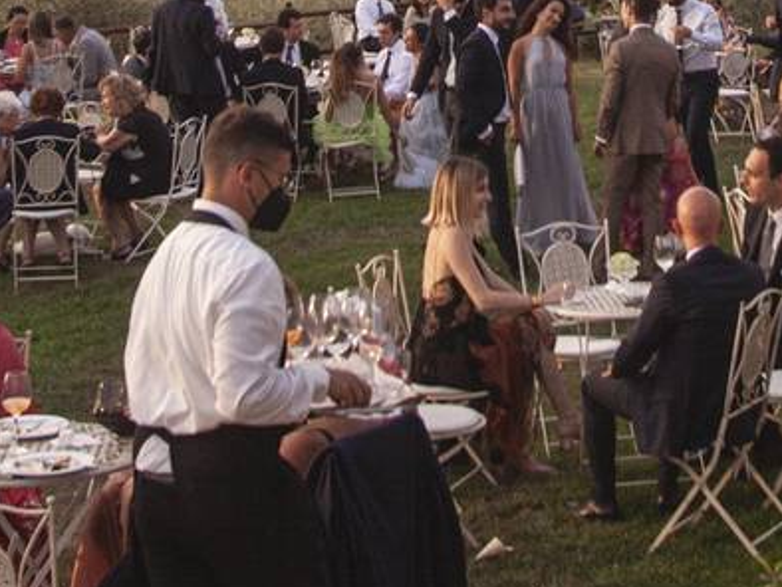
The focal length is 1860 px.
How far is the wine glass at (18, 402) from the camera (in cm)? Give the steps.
Endpoints: (16, 370), (16, 434)
True size ≈ 18.7 cm
Apparent size = 434 − 370 = 64 px
Distance = focal length × true size ÷ apparent size = 1860 × 18.7 ÷ 64 = 543.5 cm
